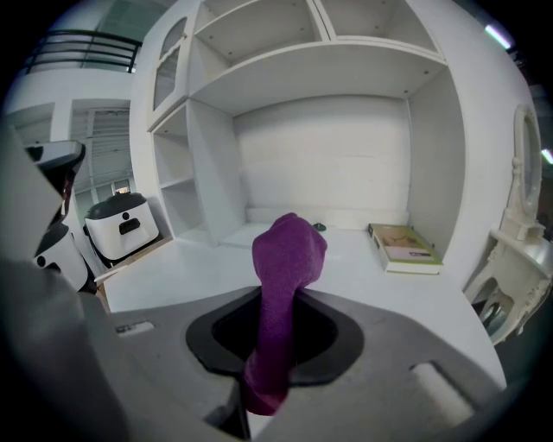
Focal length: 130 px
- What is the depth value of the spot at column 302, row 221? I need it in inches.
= 4.4
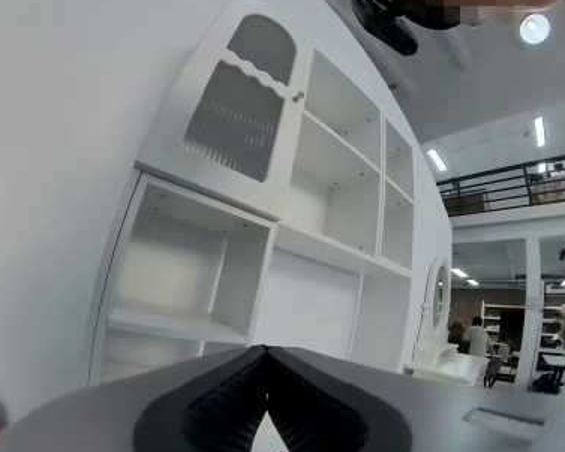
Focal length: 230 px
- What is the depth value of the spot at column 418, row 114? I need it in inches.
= 175.2
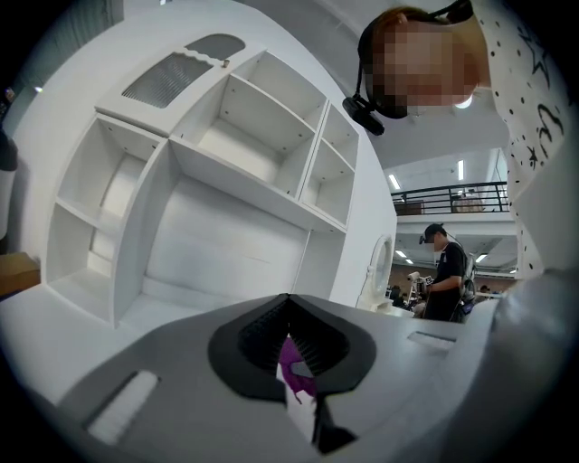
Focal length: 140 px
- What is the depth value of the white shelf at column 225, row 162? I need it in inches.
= 12.1
